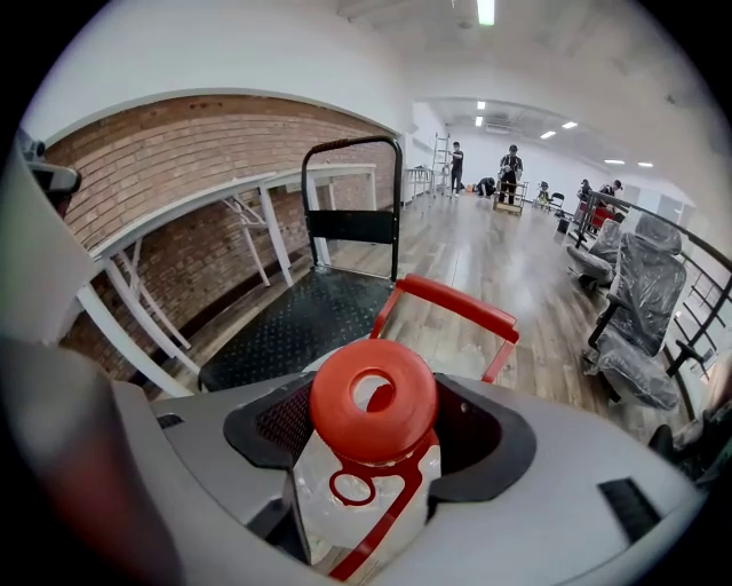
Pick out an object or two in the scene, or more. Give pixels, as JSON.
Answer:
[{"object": "red cap", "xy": [374, 398]}]

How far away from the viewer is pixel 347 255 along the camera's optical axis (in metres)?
1.568

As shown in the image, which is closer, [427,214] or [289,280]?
[289,280]

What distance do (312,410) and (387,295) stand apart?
0.738 metres

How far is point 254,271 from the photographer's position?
1213mm

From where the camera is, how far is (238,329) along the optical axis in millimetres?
900

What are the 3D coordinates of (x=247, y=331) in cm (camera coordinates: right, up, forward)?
(-55.7, -17.4, 65.7)

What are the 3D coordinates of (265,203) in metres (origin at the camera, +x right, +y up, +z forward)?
(-0.545, 0.452, 0.737)

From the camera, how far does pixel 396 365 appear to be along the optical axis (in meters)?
0.080

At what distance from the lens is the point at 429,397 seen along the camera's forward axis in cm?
6.9

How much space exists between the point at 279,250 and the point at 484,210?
159.24 inches

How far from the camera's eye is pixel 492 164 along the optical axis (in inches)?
154.88

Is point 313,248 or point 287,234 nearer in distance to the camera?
point 313,248

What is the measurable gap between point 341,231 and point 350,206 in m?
1.554

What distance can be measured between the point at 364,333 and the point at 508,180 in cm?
457.5

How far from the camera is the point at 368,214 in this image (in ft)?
2.267

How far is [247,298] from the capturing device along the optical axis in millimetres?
1140

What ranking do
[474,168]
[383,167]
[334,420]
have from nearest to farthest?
[334,420]
[383,167]
[474,168]
